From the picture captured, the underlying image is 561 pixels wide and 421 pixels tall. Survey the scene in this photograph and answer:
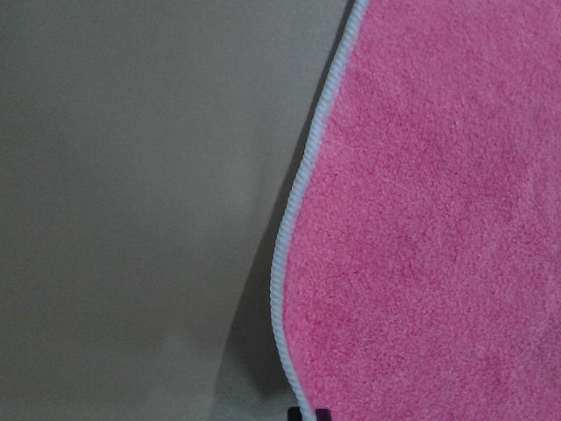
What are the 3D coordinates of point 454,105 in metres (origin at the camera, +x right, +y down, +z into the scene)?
(0.082, -0.050, 0.191)

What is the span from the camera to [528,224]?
0.205 m

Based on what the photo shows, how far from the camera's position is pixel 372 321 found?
18.0 cm

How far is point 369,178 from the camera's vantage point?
0.588ft

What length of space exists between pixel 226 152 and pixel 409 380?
13.1 cm

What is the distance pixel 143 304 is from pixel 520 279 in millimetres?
180

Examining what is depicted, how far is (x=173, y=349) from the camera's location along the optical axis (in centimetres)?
15.8

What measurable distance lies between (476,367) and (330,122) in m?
0.138

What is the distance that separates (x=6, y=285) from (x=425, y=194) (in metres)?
0.172

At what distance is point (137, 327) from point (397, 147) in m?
0.132

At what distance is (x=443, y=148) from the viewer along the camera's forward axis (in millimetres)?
190

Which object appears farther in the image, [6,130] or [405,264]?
[405,264]

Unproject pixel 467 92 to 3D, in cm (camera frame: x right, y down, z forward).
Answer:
(8.9, -5.7, 19.4)

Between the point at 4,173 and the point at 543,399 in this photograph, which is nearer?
the point at 4,173

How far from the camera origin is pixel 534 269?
0.207 meters

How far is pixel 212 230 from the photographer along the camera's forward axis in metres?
0.162

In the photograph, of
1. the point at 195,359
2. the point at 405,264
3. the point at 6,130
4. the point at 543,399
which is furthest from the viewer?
the point at 543,399

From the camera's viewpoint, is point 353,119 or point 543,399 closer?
point 353,119

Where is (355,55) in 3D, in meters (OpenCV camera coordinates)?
(0.033, -0.068, 0.177)

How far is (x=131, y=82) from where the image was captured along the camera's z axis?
151mm

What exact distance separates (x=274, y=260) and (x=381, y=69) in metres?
0.097

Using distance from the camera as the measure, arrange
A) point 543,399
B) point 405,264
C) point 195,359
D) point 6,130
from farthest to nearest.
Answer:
point 543,399
point 405,264
point 195,359
point 6,130

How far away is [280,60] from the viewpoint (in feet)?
0.552
